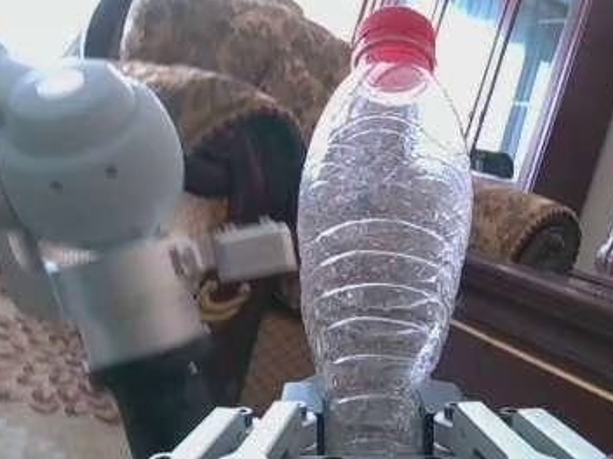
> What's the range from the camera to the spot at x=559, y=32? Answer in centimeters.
roughly 302 cm
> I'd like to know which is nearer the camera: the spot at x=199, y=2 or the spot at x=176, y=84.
the spot at x=176, y=84
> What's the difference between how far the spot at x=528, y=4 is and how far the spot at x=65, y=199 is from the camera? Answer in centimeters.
roughly 287 cm
